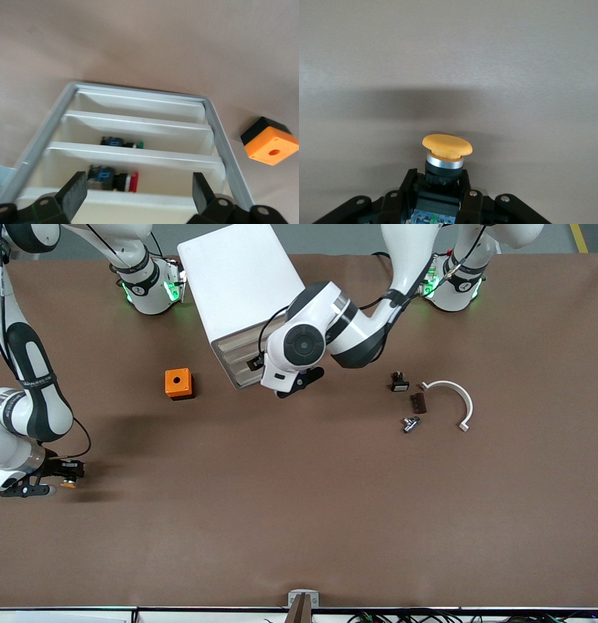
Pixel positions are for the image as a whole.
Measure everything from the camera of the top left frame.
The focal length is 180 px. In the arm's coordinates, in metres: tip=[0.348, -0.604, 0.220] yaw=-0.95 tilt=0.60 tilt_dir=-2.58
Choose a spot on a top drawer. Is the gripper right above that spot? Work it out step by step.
Top drawer: at (141, 205)
Spot straight below the gripper: (149, 70)
Gap right in the picture ≈ -0.002 m
Gap up in the picture ≈ -0.063 m
Picture right, in the arm's axes = (cos(yaw), sin(yaw)) = (cos(-0.95), sin(-0.95)) = (0.582, -0.813)
Picture up, in the arm's axes = (-sin(yaw), cos(yaw)) = (0.813, 0.582)
Move = gap right * picture right + gap up * picture up = -0.002 * (0.582, -0.813) + (-0.063) * (0.813, 0.582) = (-0.052, -0.035) m
Target = tip + move = (0.348, -0.604) + (-0.052, -0.035) = (0.296, -0.639) m
Length of the move = sqrt((-0.052)^2 + (-0.035)^2) = 0.063 m
Lined up (within 0.02 m)? 0.063 >= 0.02, so no
